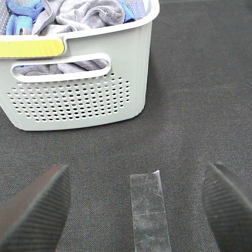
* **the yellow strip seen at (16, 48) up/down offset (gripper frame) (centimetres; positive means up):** 3.8
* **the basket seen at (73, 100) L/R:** left
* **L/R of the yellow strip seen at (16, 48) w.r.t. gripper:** left
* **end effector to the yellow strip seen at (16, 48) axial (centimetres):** 19.5
